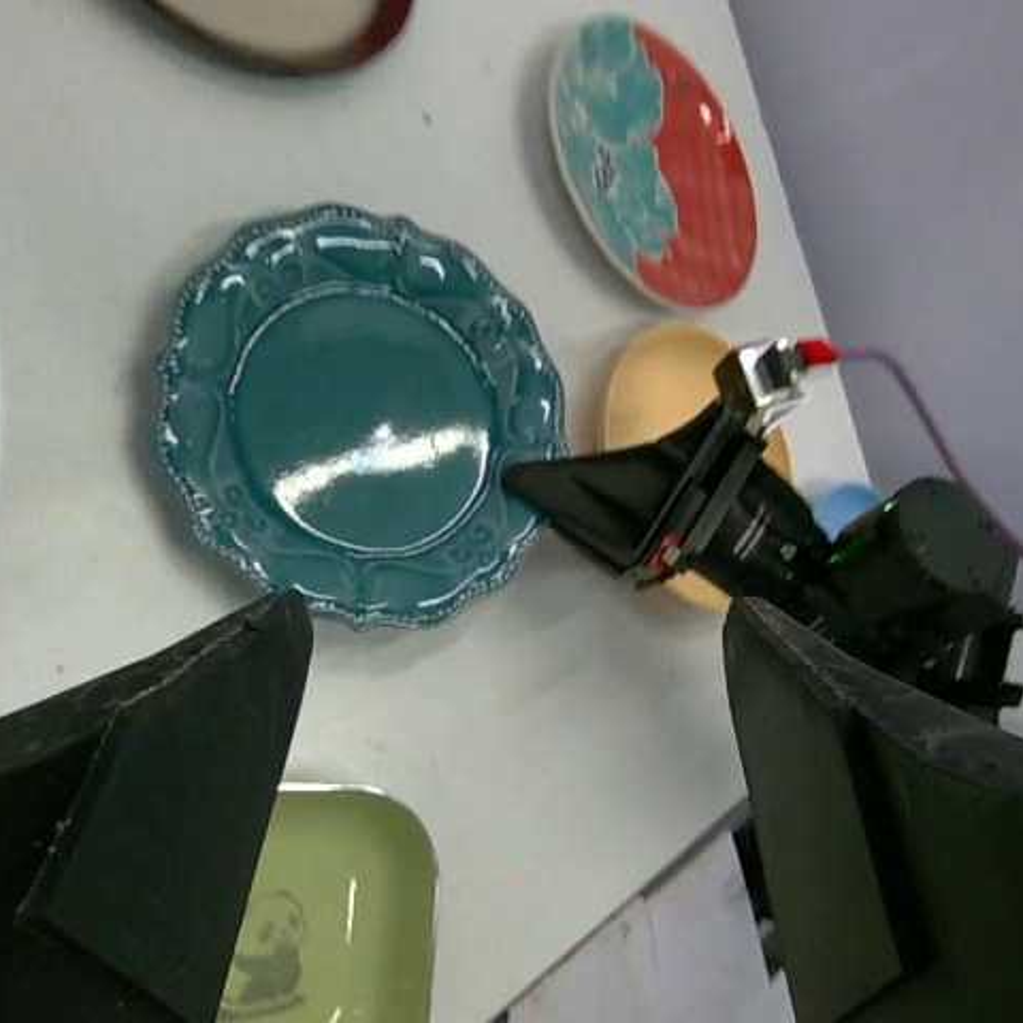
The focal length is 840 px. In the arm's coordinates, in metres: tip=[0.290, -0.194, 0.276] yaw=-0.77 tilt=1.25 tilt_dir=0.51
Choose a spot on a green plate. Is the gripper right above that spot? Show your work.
Green plate: at (337, 928)
Going straight down, the gripper lands at: (109, 680)
Error right in the image ≈ 0.110 m
Error up in the image ≈ -0.106 m
Image right, in the arm's axes = (cos(yaw), sin(yaw)) = (cos(-0.77), sin(-0.77)) = (0.718, -0.696)
Image up, in the arm's axes = (-sin(yaw), cos(yaw)) = (0.696, 0.718)
Move = error right · image right + error up · image up = 0.110 · (0.718, -0.696) + (-0.106) · (0.696, 0.718) = (0.005, -0.153) m
Goal = tip + move = (0.290, -0.194) + (0.005, -0.153) = (0.295, -0.347) m
Length of the move = √(0.005² + (-0.153)²) = 0.153 m
Lined up (within 0.02 m)? 0.153 ≥ 0.02, so no
